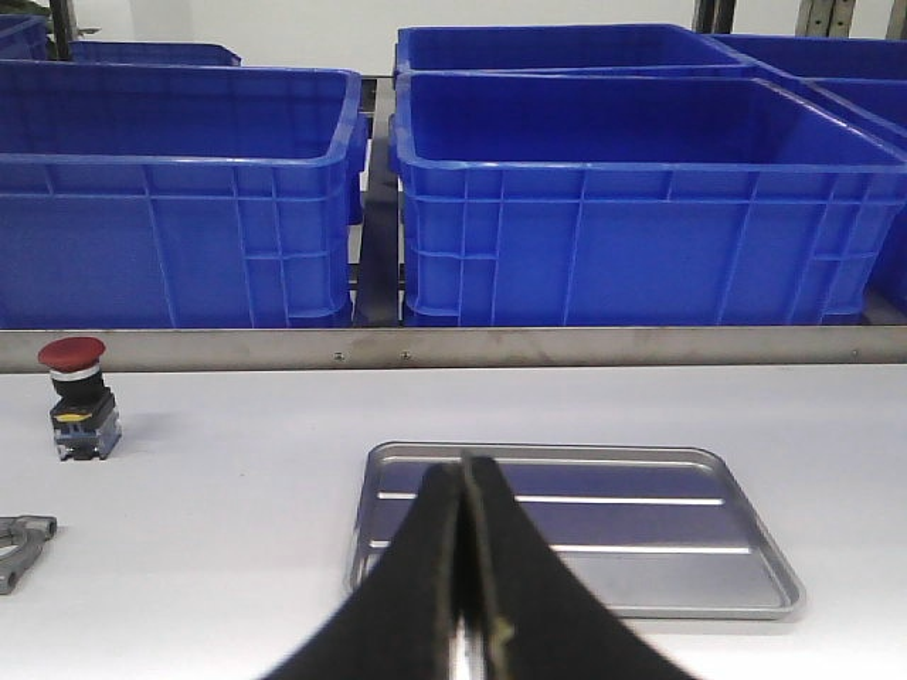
Relative to the claw's center line in the wrist camera, how far up or down is the shallow silvery-grey ribbed metal tray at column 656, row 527? Roughly is fine. Answer in a sentence. Answer: Moving 7 inches down aligns it.
Tell me how much farther the gripper must advance to line up with the shallow silvery-grey ribbed metal tray. Roughly is fine. Tell me briefly. Answer: 10 inches along the approach axis.
In order to align with the shallow silvery-grey ribbed metal tray, should the arm translate left or right? Tell me briefly. Answer: Easy: right.
